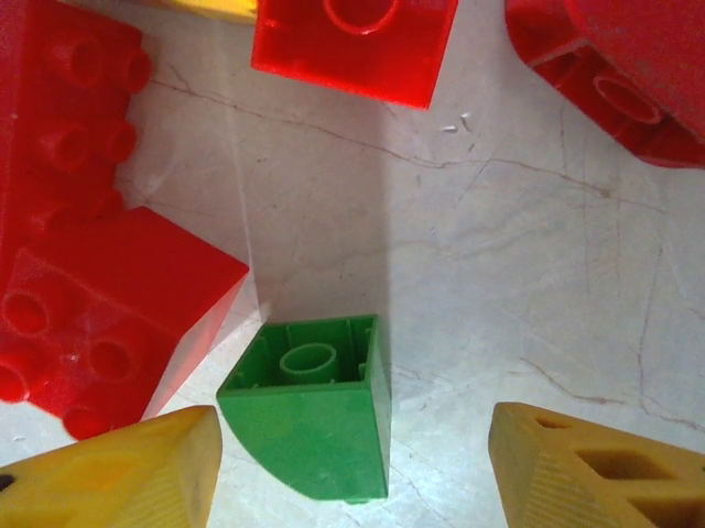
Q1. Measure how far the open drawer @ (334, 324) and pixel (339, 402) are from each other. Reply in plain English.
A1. The camera can't see the open drawer from here.

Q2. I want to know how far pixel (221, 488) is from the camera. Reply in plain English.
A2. Maybe 0.137 m.

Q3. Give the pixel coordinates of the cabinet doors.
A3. I don't see the cabinet doors anywhere in the frame.

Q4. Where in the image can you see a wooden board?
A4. The camera can't see the wooden board from here.

